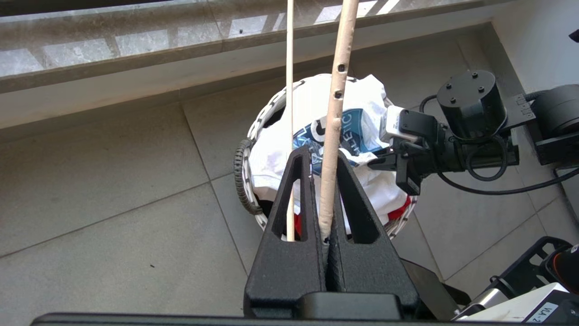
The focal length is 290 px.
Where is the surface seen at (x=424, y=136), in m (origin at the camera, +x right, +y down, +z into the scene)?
(0.164, -0.036, 0.358)

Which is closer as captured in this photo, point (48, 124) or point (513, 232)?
point (48, 124)

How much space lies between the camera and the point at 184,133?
2.716ft

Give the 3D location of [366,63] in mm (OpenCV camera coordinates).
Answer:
(283, -380, 1095)

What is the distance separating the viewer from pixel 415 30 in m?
1.046

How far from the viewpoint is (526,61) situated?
124.9 centimetres

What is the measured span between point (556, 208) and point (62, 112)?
6.188ft

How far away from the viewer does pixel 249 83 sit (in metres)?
0.918

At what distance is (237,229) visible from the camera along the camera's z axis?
830 millimetres

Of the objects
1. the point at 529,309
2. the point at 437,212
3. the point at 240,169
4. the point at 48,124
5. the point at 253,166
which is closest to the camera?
the point at 529,309

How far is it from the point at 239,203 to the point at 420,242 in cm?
65.0

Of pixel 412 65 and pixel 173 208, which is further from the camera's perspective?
pixel 412 65

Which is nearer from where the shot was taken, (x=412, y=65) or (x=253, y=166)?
(x=253, y=166)

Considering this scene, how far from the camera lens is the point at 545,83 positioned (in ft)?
4.016

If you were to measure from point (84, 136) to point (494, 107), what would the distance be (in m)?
0.848

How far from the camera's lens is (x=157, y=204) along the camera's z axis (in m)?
0.771

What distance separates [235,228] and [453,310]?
0.595 metres

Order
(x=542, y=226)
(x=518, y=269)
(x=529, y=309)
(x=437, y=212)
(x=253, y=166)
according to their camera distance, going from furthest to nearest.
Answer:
1. (x=542, y=226)
2. (x=437, y=212)
3. (x=518, y=269)
4. (x=253, y=166)
5. (x=529, y=309)

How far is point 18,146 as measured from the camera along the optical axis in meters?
0.686

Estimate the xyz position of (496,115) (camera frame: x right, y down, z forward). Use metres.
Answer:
(0.221, -0.054, 0.312)

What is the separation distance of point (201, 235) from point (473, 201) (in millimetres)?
1029

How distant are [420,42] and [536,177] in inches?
32.26

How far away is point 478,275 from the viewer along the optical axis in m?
1.108
